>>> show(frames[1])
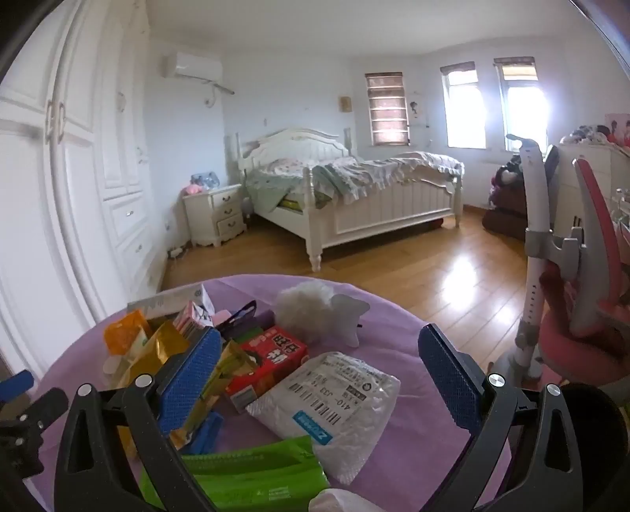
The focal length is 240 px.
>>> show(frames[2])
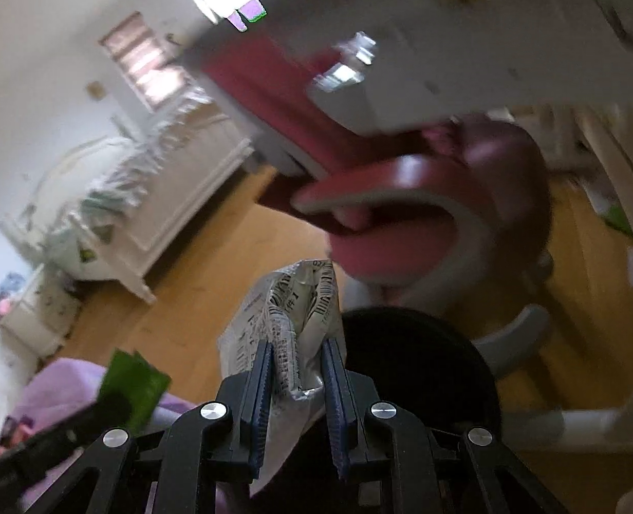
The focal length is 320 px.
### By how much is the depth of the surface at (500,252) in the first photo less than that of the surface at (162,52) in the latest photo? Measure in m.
1.53

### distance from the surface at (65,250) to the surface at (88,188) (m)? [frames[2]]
1.32

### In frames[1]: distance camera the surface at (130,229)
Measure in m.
1.17

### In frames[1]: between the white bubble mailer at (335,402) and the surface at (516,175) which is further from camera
surface at (516,175)

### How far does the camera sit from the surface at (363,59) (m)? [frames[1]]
3.27

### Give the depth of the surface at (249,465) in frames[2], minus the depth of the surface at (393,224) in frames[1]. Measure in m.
-1.95

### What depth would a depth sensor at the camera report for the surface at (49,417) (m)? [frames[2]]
0.29

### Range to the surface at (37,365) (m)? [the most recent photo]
1.96

